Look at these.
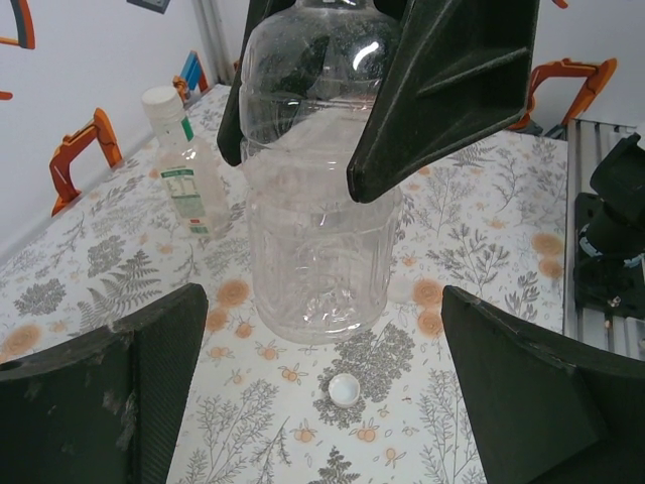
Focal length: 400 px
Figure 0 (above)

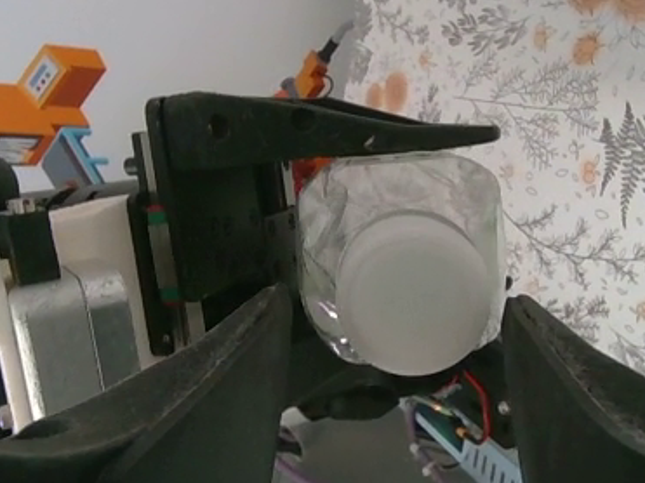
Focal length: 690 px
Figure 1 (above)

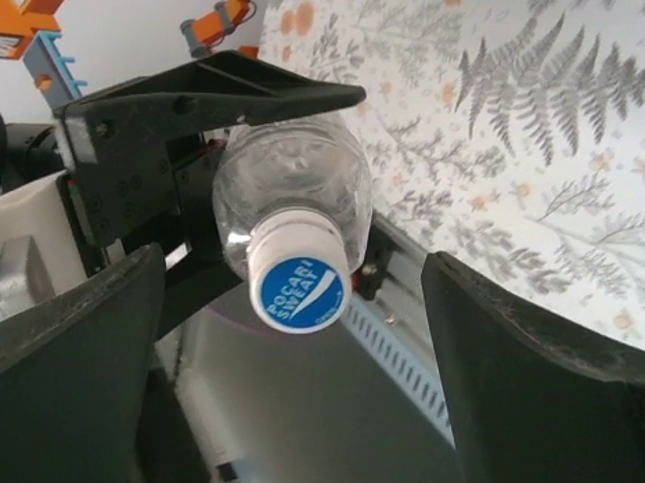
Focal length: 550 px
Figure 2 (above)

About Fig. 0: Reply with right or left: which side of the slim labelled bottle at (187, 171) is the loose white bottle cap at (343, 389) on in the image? Right
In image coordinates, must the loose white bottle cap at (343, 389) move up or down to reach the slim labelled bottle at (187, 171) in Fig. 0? Up
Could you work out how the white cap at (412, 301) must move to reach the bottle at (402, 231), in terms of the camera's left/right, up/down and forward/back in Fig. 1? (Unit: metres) 0.002 meters to the left, 0.014 meters up and 0.001 meters back
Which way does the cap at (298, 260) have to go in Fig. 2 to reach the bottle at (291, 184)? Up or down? Up
